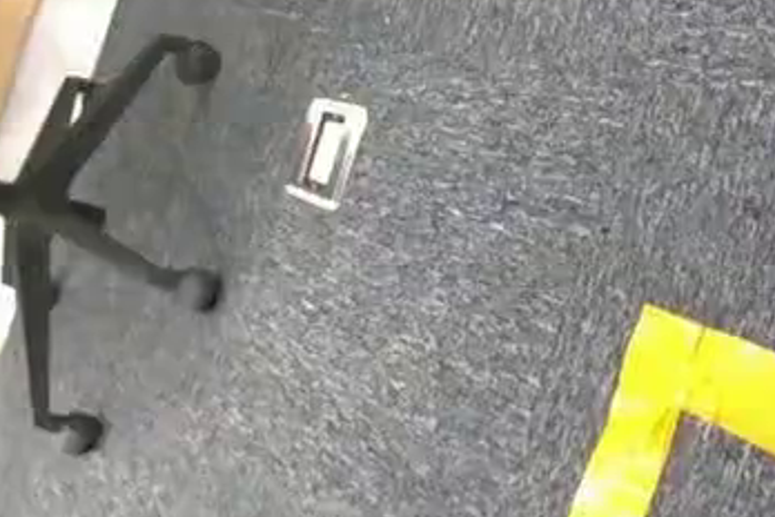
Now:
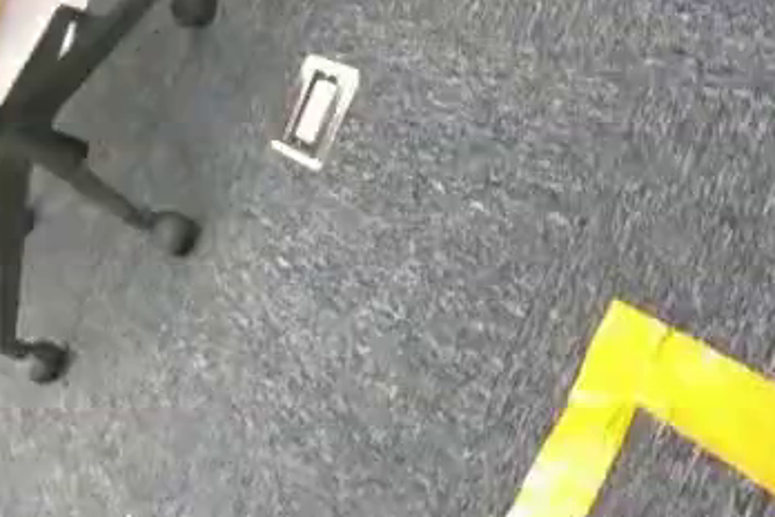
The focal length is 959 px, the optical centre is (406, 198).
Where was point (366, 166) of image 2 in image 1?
[382, 200]
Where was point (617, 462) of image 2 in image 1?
[667, 469]
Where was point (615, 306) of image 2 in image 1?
[647, 311]
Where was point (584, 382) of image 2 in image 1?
[624, 391]
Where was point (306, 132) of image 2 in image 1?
[319, 174]
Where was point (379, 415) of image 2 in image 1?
[421, 449]
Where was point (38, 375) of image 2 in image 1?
[75, 447]
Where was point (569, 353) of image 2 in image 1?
[605, 364]
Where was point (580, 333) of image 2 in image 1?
[614, 342]
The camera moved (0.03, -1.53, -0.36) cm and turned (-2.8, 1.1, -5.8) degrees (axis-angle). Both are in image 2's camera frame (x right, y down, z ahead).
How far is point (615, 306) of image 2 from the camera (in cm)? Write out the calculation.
Same point in image 1: (647, 311)
Lens distortion: small
Without the rotation = (647, 311) rotated by (2.8, -1.1, 5.8) degrees = (616, 286)
Shift in y = 286 - 306 = -20 px
Pixels from centre = 286 - 198 = 88 px
Depth = (focal length * move down - pixels from centre * move ahead) / shift = (959 * (-1.53) - 88 * (-0.36)) / (-20) = (-1467.27 - (-31.68)) / (-20) = -1435.59 / (-20) = 71.8 cm
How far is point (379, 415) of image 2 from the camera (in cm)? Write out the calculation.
Same point in image 1: (421, 449)
Lens distortion: small
Without the rotation = (421, 449) rotated by (2.8, -1.1, 5.8) degrees = (380, 399)
Shift in y = 399 - 415 = -16 px
Pixels from centre = 399 - 198 = 201 px
Depth = (focal length * move down - pixels from centre * move ahead) / shift = (959 * (-1.53) - 201 * (-0.36)) / (-16) = (-1467.27 - (-72.36)) / (-16) = -1394.91 / (-16) = 87.2 cm
